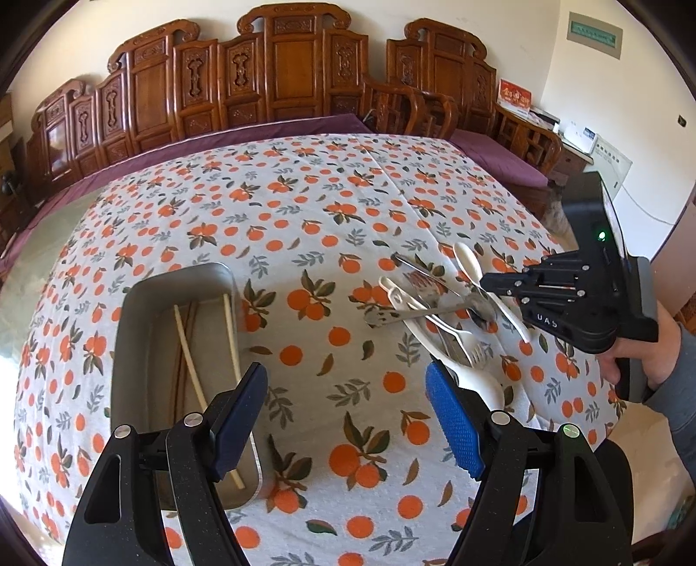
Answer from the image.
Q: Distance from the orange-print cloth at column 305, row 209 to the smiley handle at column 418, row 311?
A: approx 22.7 centimeters
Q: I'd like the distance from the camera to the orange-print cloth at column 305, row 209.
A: 38.1 centimeters or so.
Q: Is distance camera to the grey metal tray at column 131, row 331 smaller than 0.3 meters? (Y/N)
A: Y.
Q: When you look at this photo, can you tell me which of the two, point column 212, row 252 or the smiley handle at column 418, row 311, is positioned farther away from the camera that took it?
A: Farther: point column 212, row 252
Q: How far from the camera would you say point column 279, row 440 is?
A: It's about 19.2 centimeters away.
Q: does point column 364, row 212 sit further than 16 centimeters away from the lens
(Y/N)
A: Y.
